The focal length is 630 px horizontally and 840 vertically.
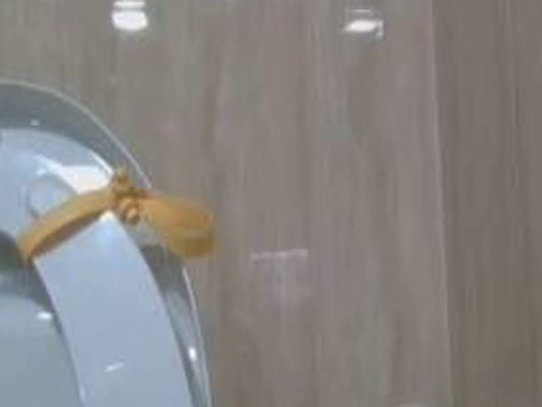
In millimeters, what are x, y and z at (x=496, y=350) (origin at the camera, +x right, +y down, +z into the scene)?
(228, 110, 601)

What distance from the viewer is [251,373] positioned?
0.756m

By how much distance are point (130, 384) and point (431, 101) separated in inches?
19.45

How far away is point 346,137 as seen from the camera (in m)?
0.807

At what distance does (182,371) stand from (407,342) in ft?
1.166

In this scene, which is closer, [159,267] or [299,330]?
[159,267]

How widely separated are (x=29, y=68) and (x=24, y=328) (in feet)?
1.145

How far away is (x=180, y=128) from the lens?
815 mm

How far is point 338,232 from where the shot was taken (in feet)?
2.570

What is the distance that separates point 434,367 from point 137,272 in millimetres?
391

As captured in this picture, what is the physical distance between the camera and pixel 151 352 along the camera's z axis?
494 millimetres

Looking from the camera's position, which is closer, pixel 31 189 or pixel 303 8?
pixel 31 189

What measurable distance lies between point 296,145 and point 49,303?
352mm

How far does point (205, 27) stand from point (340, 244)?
26.7 cm

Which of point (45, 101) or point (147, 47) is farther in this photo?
point (147, 47)

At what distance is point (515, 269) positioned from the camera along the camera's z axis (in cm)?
55.7

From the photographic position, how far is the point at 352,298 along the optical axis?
766 millimetres

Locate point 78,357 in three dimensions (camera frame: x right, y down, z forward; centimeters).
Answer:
(-14.1, 8.8, 49.6)

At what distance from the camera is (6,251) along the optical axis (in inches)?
21.70

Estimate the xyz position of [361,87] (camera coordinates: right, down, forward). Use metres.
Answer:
(0.119, -0.112, 0.818)

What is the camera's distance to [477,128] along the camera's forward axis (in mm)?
664
